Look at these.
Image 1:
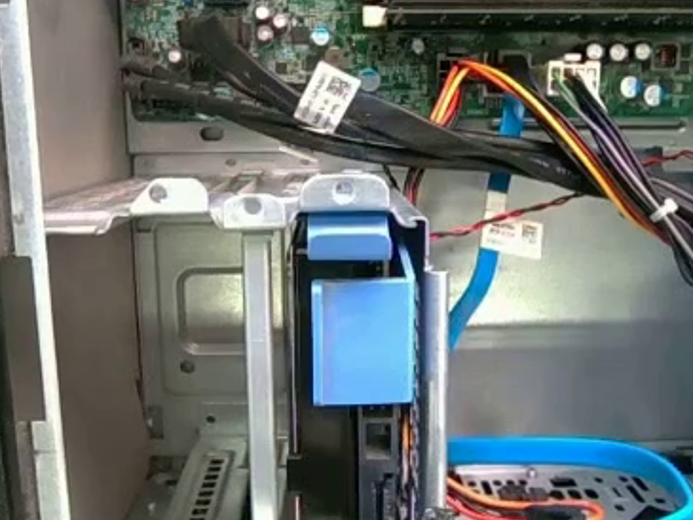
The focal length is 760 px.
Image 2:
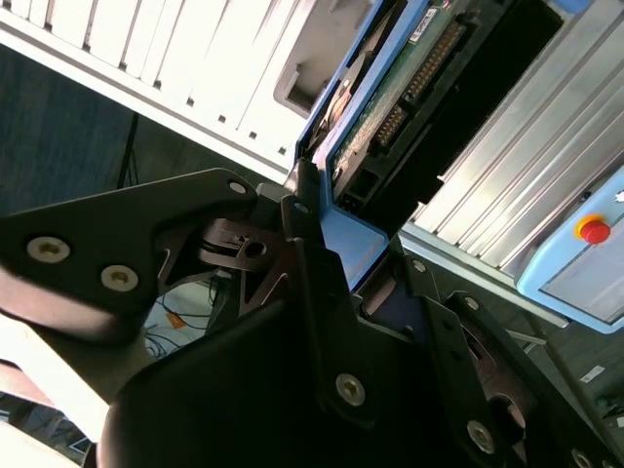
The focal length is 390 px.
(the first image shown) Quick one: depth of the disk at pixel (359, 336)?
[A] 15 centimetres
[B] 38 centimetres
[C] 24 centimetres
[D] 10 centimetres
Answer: A
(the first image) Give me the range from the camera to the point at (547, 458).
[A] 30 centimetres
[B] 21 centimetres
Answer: B
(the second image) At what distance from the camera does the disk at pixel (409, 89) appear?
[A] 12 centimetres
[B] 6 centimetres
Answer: A
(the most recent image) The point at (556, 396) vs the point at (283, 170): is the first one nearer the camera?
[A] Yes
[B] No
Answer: A
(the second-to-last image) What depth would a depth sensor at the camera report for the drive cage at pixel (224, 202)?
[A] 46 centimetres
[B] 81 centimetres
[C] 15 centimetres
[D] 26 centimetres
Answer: C
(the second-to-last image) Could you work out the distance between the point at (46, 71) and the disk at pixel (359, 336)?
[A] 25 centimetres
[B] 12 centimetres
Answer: B
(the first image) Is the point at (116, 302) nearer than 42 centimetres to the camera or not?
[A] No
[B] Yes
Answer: B
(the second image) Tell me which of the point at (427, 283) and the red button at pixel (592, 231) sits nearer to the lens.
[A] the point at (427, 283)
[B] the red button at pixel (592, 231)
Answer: A
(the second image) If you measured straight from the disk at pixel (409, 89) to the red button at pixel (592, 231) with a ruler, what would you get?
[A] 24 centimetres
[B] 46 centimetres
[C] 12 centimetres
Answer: B
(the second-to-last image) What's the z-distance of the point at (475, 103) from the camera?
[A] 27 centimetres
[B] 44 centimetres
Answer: A
